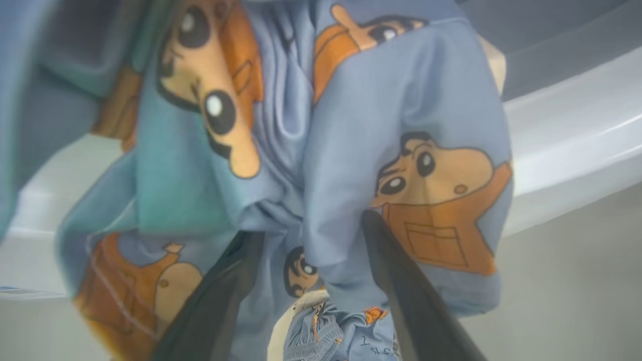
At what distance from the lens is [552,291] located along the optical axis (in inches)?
16.38

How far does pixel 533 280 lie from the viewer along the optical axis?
16.54 inches

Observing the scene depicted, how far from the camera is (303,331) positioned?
248mm

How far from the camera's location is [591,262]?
46.4cm

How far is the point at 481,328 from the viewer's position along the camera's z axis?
36.4cm

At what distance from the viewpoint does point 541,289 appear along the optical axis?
0.414 m

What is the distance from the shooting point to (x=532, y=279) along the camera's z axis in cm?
42.2

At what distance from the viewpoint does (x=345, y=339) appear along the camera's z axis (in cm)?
25.0

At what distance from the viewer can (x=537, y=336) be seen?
0.370m
